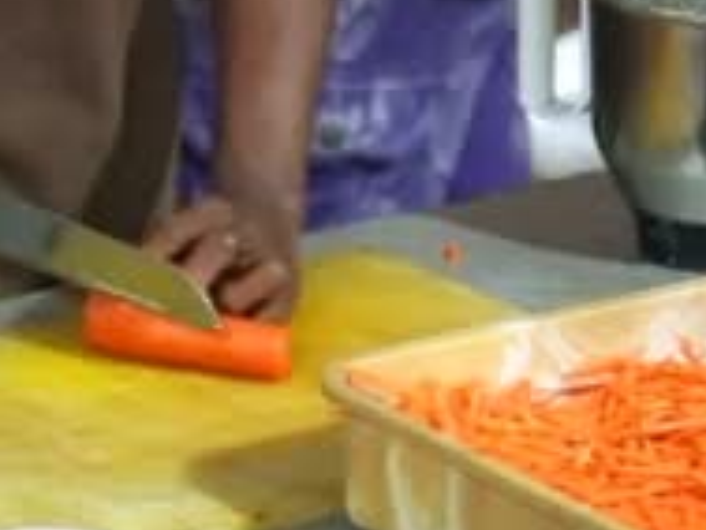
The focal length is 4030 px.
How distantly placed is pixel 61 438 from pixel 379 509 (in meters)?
0.25

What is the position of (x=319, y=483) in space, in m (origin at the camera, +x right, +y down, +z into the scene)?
(-0.02, 0.14, 2.59)

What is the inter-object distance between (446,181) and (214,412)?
1615 mm

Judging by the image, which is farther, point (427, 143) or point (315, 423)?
point (427, 143)

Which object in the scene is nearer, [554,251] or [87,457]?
[87,457]

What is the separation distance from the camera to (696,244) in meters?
3.01

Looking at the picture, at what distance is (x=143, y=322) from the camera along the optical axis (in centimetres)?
274

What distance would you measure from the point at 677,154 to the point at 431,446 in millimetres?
617

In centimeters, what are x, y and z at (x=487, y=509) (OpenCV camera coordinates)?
(8, 15, 240)

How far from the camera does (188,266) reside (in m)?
2.86

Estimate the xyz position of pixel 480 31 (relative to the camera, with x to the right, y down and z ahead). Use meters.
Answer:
(0.13, -0.24, 4.20)

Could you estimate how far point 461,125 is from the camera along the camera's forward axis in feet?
14.0

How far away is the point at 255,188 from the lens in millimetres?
3091

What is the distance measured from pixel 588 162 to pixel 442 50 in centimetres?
105

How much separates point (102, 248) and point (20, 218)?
6 centimetres

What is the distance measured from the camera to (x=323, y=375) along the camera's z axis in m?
2.63

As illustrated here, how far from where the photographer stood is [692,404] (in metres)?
2.53

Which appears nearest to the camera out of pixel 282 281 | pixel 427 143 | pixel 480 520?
pixel 480 520

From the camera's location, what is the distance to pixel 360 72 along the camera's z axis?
4.11 metres

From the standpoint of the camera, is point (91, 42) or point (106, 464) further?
point (91, 42)

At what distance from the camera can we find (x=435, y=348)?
100 inches

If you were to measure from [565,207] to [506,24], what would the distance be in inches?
44.0

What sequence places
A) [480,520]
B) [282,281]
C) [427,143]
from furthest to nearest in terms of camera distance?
1. [427,143]
2. [282,281]
3. [480,520]
